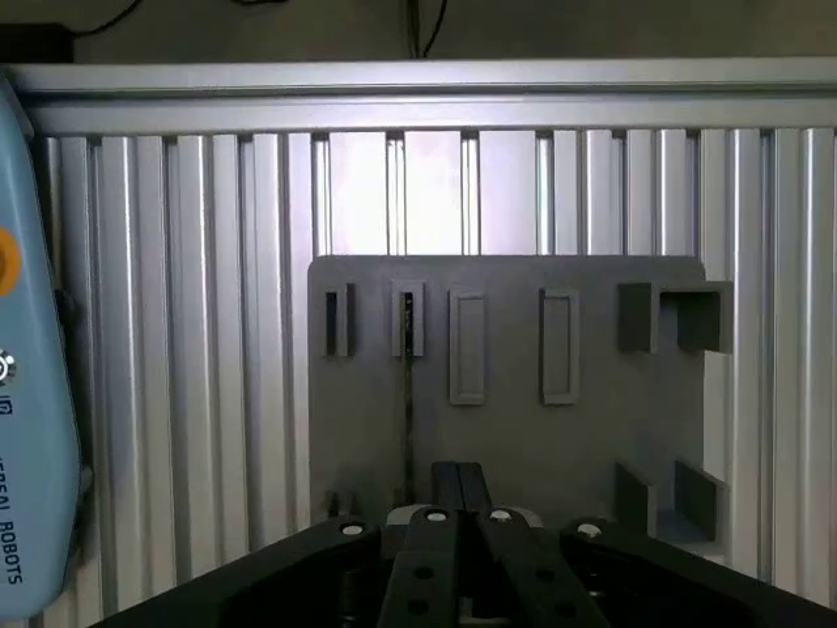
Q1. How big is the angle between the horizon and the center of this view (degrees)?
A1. 89

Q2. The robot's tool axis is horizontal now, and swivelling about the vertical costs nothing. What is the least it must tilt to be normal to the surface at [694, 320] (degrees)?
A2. 0

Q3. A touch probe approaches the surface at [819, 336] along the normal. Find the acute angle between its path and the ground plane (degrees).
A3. 90

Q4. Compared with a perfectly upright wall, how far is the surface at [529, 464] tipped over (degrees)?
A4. 90

